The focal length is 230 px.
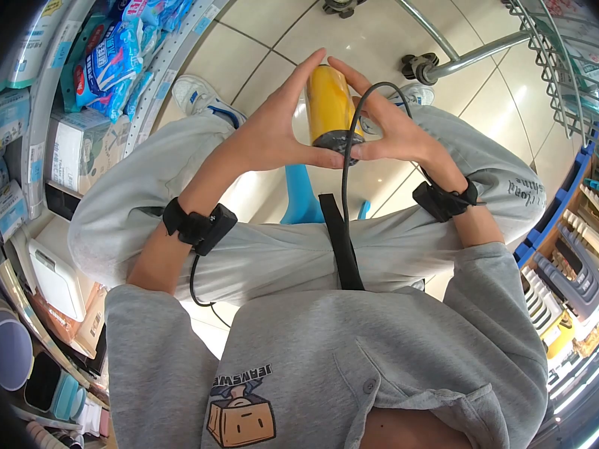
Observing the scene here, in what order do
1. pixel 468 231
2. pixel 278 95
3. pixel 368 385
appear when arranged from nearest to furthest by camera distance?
1. pixel 368 385
2. pixel 278 95
3. pixel 468 231

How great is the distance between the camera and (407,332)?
19.6 cm

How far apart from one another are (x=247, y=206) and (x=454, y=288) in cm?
63.8

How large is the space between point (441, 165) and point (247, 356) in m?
0.305

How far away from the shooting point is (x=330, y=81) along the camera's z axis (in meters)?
0.238

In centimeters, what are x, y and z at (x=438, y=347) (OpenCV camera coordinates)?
(13.4, 12.1, 17.2)

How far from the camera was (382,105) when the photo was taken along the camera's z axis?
0.222 metres

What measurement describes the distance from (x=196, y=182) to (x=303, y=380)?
0.746ft

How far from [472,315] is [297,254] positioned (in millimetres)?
267

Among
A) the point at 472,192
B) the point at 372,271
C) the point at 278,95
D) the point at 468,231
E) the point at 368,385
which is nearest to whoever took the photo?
the point at 368,385

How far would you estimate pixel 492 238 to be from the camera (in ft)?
0.847

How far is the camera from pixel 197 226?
23.6cm

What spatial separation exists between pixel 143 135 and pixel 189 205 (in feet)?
1.475

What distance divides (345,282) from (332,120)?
0.786ft

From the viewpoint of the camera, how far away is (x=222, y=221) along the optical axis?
0.281 meters

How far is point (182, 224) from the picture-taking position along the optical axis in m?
0.222

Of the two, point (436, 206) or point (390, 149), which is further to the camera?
point (436, 206)

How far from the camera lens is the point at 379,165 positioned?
0.686 metres

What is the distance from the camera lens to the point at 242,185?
737mm

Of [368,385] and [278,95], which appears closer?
[368,385]

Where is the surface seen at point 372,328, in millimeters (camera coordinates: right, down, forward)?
(77, 112, 220)

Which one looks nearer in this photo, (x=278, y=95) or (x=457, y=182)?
(x=278, y=95)

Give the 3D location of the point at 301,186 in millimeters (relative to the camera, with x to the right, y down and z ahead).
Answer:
(5, -88, 527)
